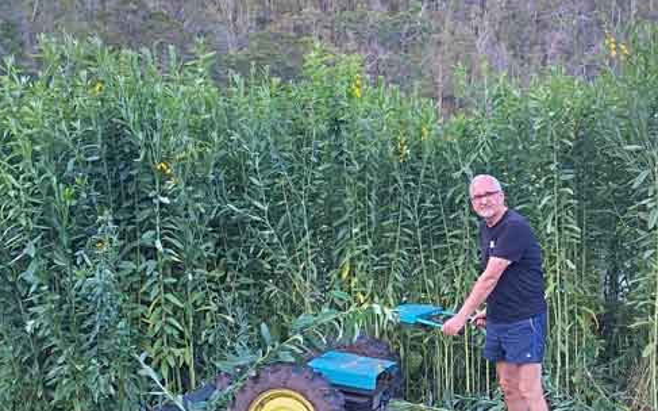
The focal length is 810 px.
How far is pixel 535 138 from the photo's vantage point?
212 inches

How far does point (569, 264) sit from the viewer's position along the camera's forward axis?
17.7ft

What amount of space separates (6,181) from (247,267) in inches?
63.0

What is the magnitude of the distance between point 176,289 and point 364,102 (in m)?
1.79

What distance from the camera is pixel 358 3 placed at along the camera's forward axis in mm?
58653

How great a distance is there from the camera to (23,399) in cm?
504

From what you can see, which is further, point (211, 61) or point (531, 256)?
point (211, 61)

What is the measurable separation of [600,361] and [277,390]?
2.64 metres

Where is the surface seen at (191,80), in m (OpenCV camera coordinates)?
(-0.89, -0.81, 5.25)

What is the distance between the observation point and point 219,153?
5.10 m

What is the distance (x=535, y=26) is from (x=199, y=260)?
5125 centimetres

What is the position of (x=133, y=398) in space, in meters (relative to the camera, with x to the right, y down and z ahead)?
(-1.17, 1.16, 4.86)

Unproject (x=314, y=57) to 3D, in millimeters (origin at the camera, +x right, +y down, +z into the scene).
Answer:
(-102, -1030, 5638)

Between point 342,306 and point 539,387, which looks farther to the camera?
point 342,306

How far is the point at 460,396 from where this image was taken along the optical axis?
218 inches

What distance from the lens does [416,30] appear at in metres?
47.5

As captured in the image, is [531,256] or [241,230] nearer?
[531,256]

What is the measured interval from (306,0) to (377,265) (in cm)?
5766

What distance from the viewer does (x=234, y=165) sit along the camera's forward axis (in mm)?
5327

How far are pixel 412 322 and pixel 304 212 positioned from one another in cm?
106

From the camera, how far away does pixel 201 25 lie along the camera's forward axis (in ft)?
155
